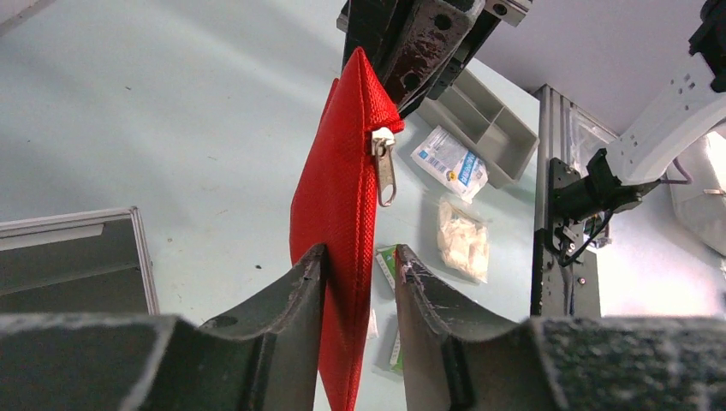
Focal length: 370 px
[request] Let me know the depth of the spot at pixel 127,87. (Unit: centimetres) Just the number.
[reply] 40.9
[request] If you measured straight from the spot at pixel 266,98 to the spot at pixel 336,333 with a ruler, what would you get? (Unit: centimetres) Just the number.
[reply] 41.1
[request] From the camera, how far is the spot at pixel 266,98? (Unit: centimetres) Just the number.
[reply] 48.2
[request] Pick the nearer of the spot at pixel 336,333 and the spot at pixel 264,82.
[reply] spot at pixel 336,333
[request] Which has more distance from the camera: the spot at pixel 346,248 or the spot at pixel 675,31?
[reply] spot at pixel 675,31
